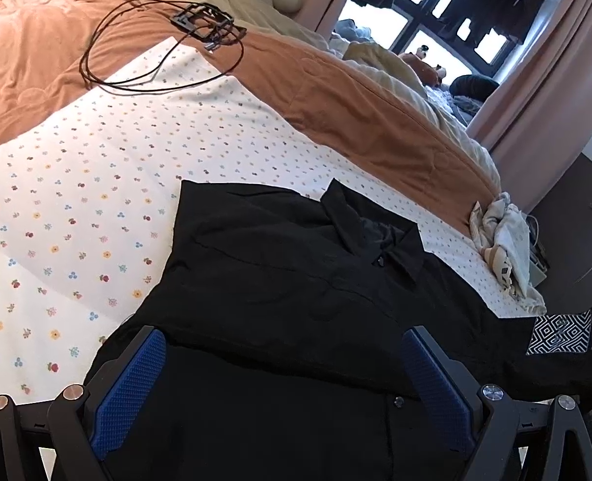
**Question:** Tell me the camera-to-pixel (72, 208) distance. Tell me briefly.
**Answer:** Around 9.1 in.

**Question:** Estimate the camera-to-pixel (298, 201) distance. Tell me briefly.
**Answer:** Maybe 15.5 in.

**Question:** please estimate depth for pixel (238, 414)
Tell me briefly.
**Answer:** Roughly 7.0 in.

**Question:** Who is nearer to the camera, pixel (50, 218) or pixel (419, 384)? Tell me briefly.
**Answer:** Pixel (419, 384), I think.

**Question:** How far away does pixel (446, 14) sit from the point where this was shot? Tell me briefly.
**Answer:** The depth is 58.6 in.

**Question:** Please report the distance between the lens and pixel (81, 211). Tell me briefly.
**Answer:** Around 9.2 in.

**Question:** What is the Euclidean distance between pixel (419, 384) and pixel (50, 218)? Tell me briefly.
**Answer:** I'd say 11.9 in.

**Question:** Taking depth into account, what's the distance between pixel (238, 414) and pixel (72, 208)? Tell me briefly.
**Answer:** Straight line: 9.3 in.

